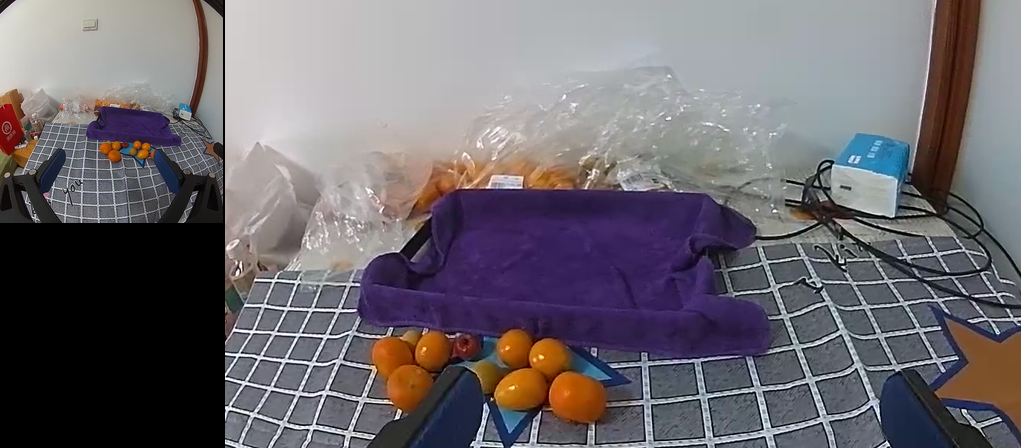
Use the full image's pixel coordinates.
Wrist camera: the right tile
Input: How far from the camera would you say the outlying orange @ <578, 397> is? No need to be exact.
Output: Around 12 inches.
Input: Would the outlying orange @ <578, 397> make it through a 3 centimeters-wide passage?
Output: No.
